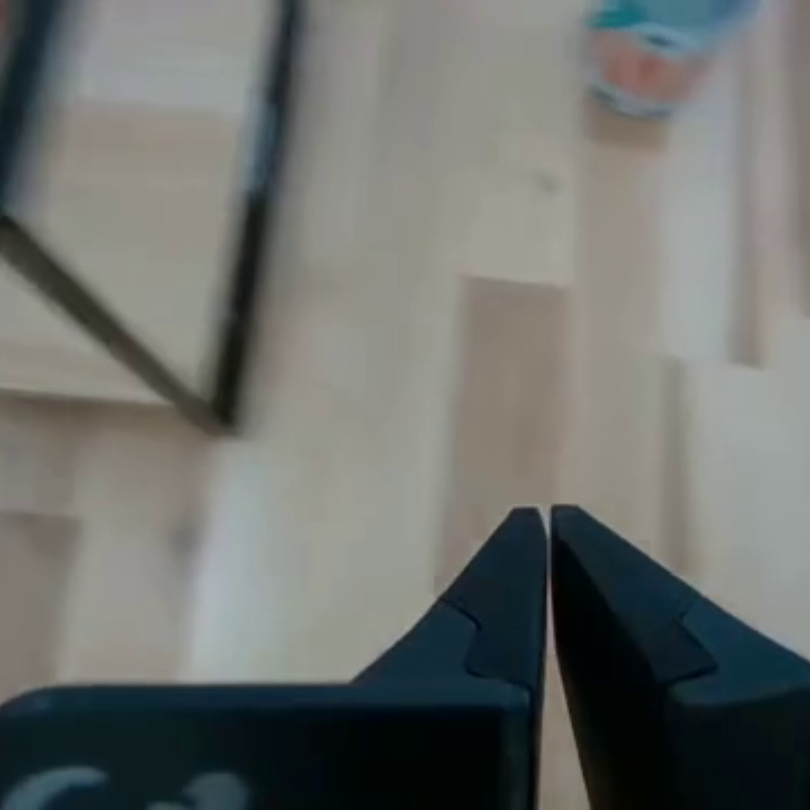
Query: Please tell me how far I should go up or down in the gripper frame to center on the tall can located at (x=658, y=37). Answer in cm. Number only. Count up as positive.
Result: 9.8
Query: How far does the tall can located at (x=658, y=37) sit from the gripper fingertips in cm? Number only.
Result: 25.7
